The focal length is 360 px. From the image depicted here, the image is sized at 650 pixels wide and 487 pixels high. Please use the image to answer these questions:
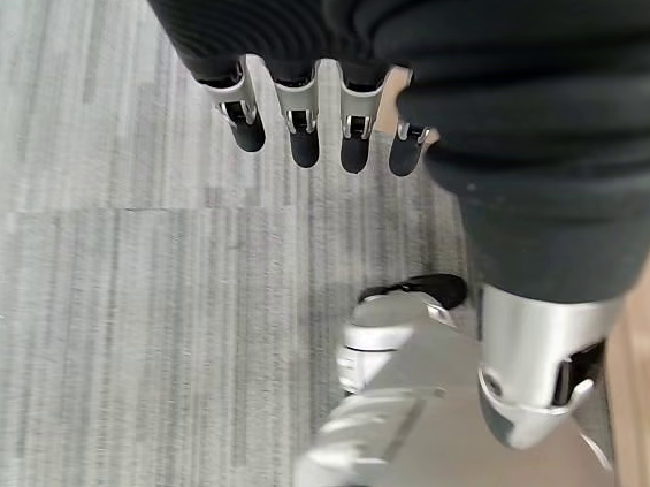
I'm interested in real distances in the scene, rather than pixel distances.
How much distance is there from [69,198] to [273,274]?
1.279 feet

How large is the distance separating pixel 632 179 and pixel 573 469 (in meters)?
0.114

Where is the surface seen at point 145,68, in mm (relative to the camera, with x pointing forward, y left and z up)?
(696, 338, 329)

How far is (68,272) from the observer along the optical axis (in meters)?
0.627

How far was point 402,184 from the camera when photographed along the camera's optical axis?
2.115ft

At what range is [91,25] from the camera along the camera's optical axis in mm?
717

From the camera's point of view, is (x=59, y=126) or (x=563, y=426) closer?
(x=563, y=426)

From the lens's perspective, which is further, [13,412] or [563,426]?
[13,412]

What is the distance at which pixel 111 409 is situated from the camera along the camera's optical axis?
582mm

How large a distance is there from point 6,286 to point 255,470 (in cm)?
52.6

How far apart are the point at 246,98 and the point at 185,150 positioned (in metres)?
0.564

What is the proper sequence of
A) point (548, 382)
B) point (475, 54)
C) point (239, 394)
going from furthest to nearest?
point (239, 394) → point (548, 382) → point (475, 54)

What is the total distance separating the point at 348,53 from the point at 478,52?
0.038 meters

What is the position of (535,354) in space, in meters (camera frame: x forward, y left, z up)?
(0.069, -0.041, -0.021)

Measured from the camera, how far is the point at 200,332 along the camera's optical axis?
0.602 metres

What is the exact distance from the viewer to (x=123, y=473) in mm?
563

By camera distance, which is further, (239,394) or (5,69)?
(5,69)

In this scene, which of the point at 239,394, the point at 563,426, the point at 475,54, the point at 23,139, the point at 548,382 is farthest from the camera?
the point at 23,139

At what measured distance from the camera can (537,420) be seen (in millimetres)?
78

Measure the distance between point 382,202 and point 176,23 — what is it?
57.4 cm

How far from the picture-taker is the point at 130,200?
64.7 centimetres

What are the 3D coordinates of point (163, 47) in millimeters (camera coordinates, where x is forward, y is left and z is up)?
(703, 306, 371)

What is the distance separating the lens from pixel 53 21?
0.722m
